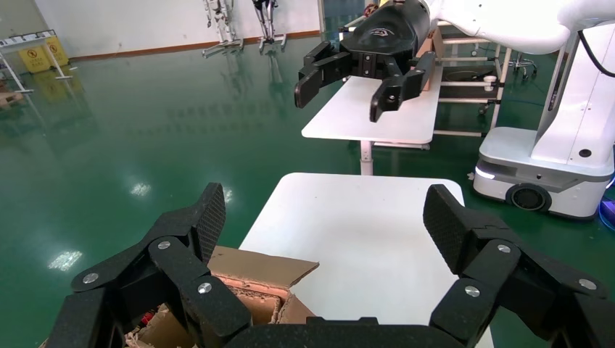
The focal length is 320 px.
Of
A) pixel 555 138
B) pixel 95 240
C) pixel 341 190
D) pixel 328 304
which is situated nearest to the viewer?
pixel 328 304

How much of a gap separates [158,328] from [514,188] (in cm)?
181.4

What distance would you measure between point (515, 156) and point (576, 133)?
0.864ft

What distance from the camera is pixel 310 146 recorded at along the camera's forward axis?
3.012 metres

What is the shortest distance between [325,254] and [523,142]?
1.541m

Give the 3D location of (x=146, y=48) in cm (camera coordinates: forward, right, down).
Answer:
(699.1, -360.0, -287.9)

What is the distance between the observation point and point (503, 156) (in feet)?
5.331

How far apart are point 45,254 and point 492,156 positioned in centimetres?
281.0

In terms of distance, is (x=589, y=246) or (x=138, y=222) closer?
(x=589, y=246)

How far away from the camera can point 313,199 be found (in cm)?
100.0

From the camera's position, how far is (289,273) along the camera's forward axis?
1.424 ft

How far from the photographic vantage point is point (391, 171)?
2270mm

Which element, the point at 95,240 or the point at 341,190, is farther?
the point at 95,240

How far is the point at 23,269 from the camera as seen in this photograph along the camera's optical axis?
1983 mm

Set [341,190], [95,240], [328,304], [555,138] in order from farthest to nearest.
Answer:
[95,240]
[555,138]
[341,190]
[328,304]

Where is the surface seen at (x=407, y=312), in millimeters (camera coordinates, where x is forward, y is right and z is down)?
(685, 217, 293)

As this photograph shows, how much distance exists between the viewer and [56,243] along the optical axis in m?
2.156

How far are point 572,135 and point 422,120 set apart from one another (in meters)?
0.721

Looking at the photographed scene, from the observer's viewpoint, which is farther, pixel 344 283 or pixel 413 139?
pixel 413 139

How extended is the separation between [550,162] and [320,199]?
4.320 feet

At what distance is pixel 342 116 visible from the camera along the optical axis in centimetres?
158.5

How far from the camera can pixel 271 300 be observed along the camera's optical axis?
39.0 cm

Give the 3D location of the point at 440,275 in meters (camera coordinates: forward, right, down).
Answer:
(0.749, 0.315, 0.232)
